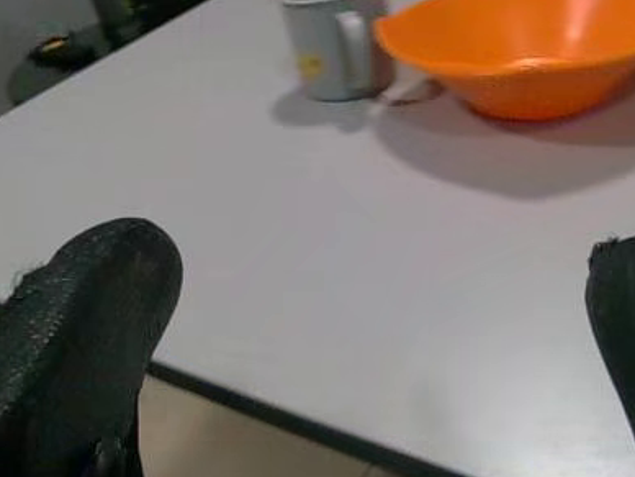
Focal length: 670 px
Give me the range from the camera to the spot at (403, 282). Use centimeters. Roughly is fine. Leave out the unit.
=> 31
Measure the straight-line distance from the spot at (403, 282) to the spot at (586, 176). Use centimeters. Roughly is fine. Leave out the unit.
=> 12
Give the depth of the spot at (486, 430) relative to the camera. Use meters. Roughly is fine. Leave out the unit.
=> 0.24
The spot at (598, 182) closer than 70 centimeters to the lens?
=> Yes
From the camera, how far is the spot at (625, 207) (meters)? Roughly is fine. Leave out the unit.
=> 0.32
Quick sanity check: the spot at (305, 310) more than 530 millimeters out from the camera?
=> No
